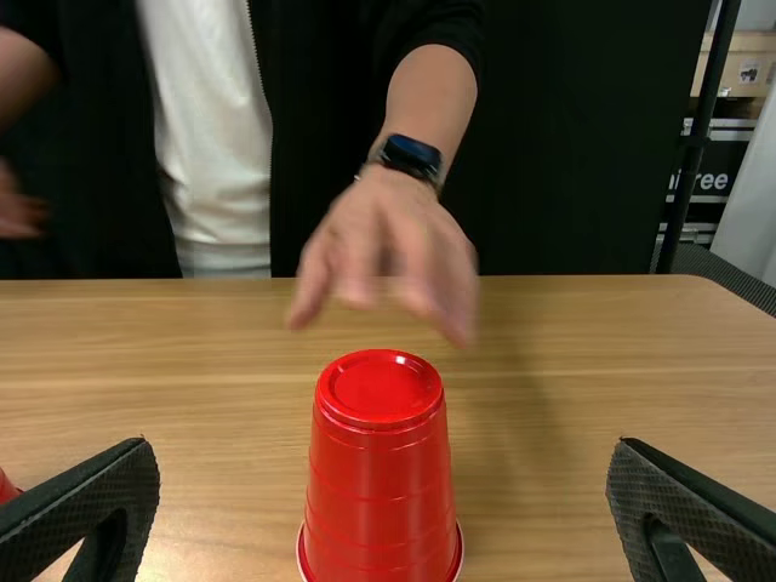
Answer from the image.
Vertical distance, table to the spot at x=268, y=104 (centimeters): 22
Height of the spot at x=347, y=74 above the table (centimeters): 25
